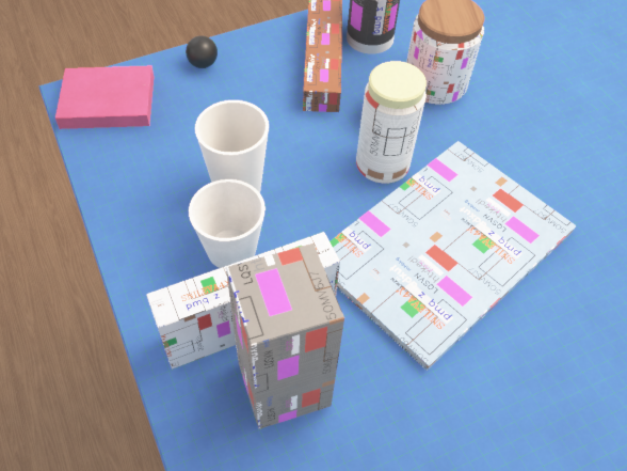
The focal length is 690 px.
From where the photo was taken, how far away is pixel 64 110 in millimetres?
855

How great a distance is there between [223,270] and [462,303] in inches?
10.09

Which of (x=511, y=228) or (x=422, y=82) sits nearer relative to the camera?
(x=422, y=82)

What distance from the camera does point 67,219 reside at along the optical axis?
1815 mm

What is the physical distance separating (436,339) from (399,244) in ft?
0.386

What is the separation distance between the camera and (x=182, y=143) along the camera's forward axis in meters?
0.858

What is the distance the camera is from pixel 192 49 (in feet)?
2.959

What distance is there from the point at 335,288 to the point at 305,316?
7.24 inches

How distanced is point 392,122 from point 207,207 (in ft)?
0.718

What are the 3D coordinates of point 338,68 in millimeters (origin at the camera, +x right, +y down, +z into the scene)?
(32, -214, 889)

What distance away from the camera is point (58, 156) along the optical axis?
193.5 cm

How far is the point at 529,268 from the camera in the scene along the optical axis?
2.486 ft

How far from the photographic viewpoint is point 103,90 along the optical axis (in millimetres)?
876

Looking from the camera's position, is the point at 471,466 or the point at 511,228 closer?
the point at 471,466

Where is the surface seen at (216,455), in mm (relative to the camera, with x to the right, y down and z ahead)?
(-90, 205, 646)

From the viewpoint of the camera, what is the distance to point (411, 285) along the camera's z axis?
0.741 metres
